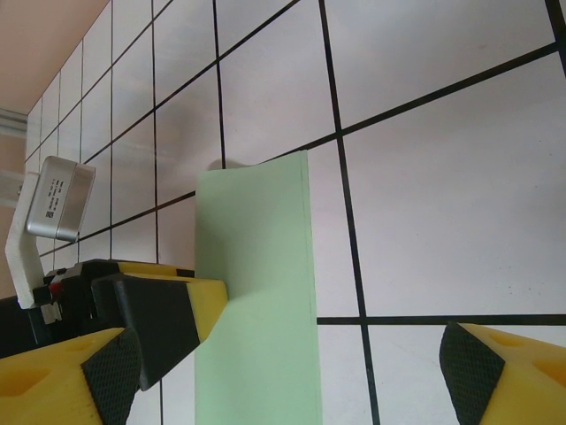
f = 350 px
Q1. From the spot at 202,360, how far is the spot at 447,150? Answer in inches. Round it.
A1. The distance is about 9 in.

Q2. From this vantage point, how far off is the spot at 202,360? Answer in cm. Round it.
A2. I'd say 26 cm.

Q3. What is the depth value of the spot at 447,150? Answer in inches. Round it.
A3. 6 in.

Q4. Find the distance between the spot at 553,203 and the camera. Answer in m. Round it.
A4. 0.13 m from the camera.

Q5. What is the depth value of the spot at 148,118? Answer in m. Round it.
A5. Estimated at 0.35 m.

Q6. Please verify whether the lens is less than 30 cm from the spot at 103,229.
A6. no

